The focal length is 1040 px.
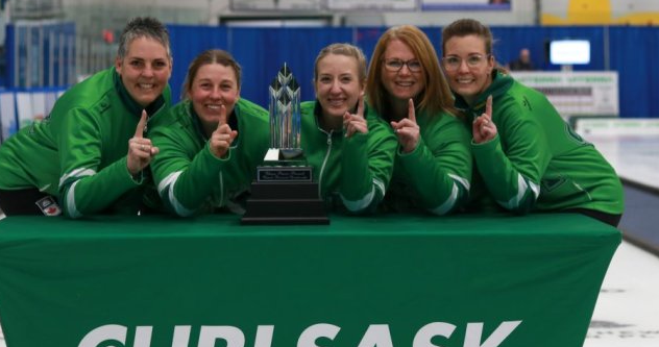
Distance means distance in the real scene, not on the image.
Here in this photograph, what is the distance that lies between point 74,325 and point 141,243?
347 millimetres

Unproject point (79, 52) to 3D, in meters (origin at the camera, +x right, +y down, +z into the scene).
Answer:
(-5.30, -2.57, 21.99)

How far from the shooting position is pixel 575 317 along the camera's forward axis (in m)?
3.27

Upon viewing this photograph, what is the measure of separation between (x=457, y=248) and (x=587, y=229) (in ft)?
1.38

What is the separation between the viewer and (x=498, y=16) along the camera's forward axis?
88.3 feet

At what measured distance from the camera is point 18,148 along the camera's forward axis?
409cm

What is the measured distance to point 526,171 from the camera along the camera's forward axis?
347 cm

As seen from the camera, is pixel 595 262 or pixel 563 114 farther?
pixel 563 114

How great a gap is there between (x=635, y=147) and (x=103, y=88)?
48.2 ft

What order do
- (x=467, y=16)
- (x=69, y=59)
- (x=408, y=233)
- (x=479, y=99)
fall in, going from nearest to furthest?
1. (x=408, y=233)
2. (x=479, y=99)
3. (x=69, y=59)
4. (x=467, y=16)

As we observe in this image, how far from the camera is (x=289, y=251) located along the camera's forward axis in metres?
3.09

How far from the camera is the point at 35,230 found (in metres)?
3.18

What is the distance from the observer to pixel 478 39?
3615mm

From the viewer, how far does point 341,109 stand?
3.59m

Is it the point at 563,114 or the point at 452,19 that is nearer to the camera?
the point at 563,114

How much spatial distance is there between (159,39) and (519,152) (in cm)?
132

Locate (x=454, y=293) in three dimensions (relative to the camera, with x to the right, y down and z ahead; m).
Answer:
(0.38, 0.37, 3.17)

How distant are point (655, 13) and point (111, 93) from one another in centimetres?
2527

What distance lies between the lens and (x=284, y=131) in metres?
3.41

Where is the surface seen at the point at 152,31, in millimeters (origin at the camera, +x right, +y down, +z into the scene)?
(-624, -501, 3663)

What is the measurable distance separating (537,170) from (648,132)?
18.8 m

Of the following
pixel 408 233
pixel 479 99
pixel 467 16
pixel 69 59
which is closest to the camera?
pixel 408 233
